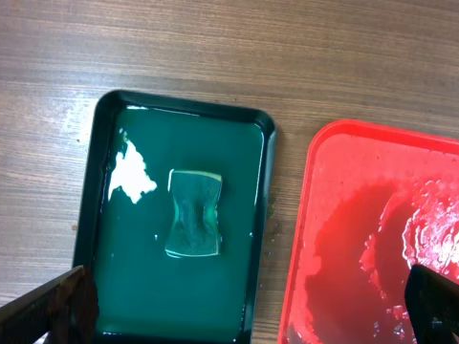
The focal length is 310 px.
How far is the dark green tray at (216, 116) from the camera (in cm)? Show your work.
True size ≈ 19.2 cm
Edges: (80, 212), (262, 235)
Apparent size = sqrt((262 - 80)^2 + (235 - 212)^2) = 183 px
Distance = focal length * true size / apparent size = 310 * 19.2 / 183 = 32.5 cm
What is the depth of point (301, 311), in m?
0.36
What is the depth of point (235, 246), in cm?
35.5
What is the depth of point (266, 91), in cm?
36.9
